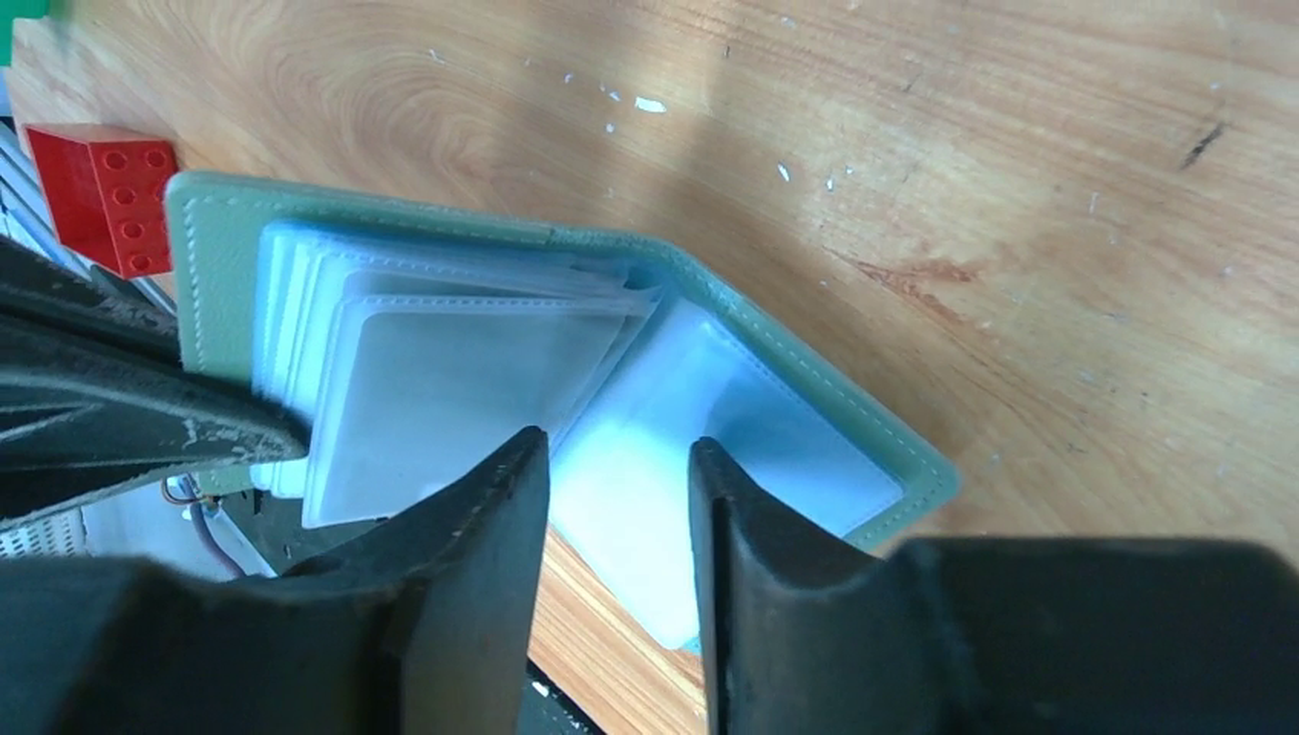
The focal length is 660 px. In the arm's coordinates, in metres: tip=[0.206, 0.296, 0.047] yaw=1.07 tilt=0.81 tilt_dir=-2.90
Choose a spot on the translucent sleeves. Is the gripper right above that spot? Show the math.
Translucent sleeves: pixel (444, 368)
Going straight down, the gripper lands at: (627, 437)
Offset right in the picture ≈ -0.015 m
Offset up in the picture ≈ 0.025 m
Picture right, in the arm's axes = (cos(yaw), sin(yaw)) = (cos(1.07), sin(1.07)) = (0.480, 0.877)
Picture up, in the arm's axes = (-sin(yaw), cos(yaw)) = (-0.877, 0.480)
Move = offset right × picture right + offset up × picture up = -0.015 × (0.480, 0.877) + 0.025 × (-0.877, 0.480) = (-0.029, -0.001) m
Target = tip + move = (0.206, 0.296) + (-0.029, -0.001) = (0.177, 0.295) m
Distance to move = √((-0.029)² + (-0.001)²) = 0.029 m
Lined up (within 0.02 m)? 0.029 ≥ 0.02, so no
